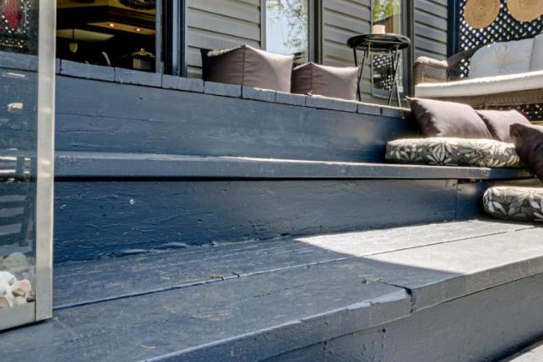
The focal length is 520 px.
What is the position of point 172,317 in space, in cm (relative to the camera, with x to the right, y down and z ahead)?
(-15, 20, 79)

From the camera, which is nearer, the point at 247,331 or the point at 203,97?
the point at 247,331

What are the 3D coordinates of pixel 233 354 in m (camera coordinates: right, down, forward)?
(-0.05, 0.23, 0.70)

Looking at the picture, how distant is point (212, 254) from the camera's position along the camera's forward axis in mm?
1268

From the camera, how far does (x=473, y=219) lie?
208cm

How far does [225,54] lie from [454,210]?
1.65 meters

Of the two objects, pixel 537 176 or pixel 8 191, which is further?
pixel 537 176

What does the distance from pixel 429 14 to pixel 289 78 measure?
2523 millimetres

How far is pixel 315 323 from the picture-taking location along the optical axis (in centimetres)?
79

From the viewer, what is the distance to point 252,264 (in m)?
1.16

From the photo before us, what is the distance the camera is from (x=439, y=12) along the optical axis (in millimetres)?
5076

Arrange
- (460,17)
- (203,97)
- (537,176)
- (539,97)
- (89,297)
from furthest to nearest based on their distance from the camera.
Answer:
(460,17) > (539,97) > (537,176) > (203,97) > (89,297)

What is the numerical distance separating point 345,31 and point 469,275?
334 cm

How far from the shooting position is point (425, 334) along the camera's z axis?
1.02 m

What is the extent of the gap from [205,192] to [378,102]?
312 centimetres

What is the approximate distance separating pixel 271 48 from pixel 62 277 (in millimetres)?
2978

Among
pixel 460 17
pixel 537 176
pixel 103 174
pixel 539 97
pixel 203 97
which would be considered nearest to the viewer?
pixel 103 174

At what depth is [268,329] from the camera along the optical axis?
0.74m

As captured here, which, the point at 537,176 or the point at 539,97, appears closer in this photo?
the point at 537,176

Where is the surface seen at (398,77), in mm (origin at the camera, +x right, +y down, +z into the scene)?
(1081, -877, 4377)

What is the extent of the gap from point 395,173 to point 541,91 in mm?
2770

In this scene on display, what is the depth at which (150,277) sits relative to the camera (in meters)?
1.04

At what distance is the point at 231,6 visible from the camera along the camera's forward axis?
337cm
